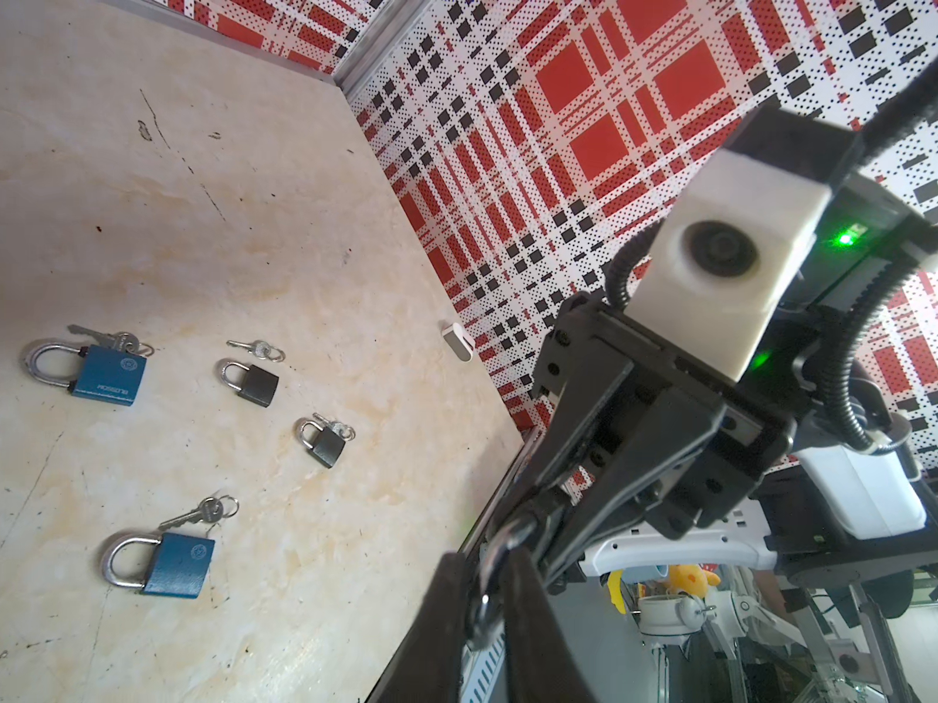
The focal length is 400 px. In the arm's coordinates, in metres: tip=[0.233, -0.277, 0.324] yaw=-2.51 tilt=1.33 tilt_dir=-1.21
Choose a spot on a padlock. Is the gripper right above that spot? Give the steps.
Padlock: pixel (180, 558)
Going straight down, the gripper lands at: (480, 576)
Gap right in the image ≈ 0.008 m (measured parallel to the ground, though from here the point appears left of the landing spot)
Gap up in the image ≈ 0.066 m
Image right, in the arm's axes = (cos(yaw), sin(yaw)) = (cos(-2.51), sin(-2.51)) = (-0.807, -0.590)
Image up, in the arm's axes = (-sin(yaw), cos(yaw)) = (0.590, -0.807)
Move = gap right × image right + gap up × image up = 0.008 × (-0.807, -0.590) + 0.066 × (0.590, -0.807) = (0.032, -0.058) m
New position = tip + move = (0.233, -0.277) + (0.032, -0.058) = (0.265, -0.335) m
Length of the move = √(0.032² + (-0.058)²) = 0.066 m
Lined up (within 0.02 m)? 0.066 ≥ 0.02, so no
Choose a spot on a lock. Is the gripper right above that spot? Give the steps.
Lock: pixel (109, 376)
Going straight down, the gripper lands at: (480, 576)
Gap right in the image ≈ -0.089 m
Gap up in the image ≈ 0.162 m
Image right, in the arm's axes = (cos(yaw), sin(yaw)) = (cos(-2.51), sin(-2.51)) = (-0.807, -0.590)
Image up, in the arm's axes = (-sin(yaw), cos(yaw)) = (0.590, -0.807)
Move = gap right × image right + gap up × image up = -0.089 × (-0.807, -0.590) + 0.162 × (0.590, -0.807) = (0.167, -0.078) m
New position = tip + move = (0.233, -0.277) + (0.167, -0.078) = (0.400, -0.355) m
Length of the move = √(0.167² + (-0.078)²) = 0.184 m
Lined up (within 0.02 m)? 0.184 ≥ 0.02, so no
